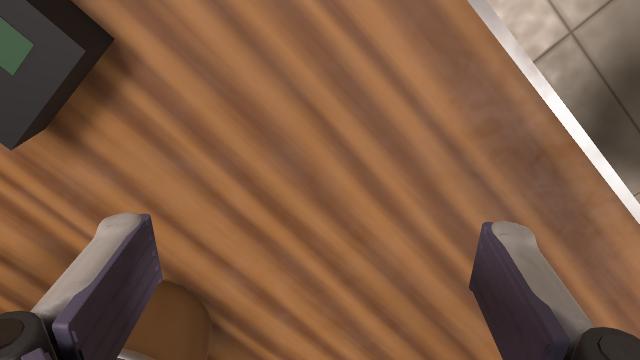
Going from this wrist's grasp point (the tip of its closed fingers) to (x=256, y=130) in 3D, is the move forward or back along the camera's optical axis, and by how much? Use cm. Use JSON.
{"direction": "forward", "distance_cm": 31.7}

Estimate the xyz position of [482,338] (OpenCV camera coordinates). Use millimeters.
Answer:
(214, 209, 581)

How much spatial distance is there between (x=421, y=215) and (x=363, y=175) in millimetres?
84

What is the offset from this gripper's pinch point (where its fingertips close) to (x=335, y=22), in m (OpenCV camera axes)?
(0.016, -0.165, 0.267)

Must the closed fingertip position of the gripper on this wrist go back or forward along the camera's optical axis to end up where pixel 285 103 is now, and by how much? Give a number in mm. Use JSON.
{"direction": "forward", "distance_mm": 303}

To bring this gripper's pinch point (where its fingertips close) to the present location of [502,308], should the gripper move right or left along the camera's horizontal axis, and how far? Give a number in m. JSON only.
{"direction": "right", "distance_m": 0.049}

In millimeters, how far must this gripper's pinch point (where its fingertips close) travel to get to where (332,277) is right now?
416

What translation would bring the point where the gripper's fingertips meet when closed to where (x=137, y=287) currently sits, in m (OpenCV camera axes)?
(-0.049, 0.008, -0.014)

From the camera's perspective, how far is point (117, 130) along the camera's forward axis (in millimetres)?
456

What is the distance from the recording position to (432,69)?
1.374 feet

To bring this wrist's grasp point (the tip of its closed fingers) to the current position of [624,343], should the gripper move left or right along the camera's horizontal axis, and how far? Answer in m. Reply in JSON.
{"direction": "right", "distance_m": 0.061}

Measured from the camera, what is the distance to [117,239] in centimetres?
11.6

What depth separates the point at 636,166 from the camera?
4.551ft

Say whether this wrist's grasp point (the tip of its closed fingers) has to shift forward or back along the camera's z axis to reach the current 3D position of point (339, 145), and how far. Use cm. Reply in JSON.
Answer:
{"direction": "forward", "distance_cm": 32.3}

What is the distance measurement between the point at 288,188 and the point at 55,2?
27.2cm

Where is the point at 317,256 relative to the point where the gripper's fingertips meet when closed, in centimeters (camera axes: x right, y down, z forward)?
(-0.2, 7.0, 39.0)

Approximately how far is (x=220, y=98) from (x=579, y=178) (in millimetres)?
384

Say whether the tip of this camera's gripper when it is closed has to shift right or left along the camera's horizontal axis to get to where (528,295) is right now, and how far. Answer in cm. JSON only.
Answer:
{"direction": "right", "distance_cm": 4.9}

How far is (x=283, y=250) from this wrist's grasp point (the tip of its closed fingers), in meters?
0.394

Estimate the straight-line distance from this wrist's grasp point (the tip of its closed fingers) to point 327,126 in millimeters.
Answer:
323
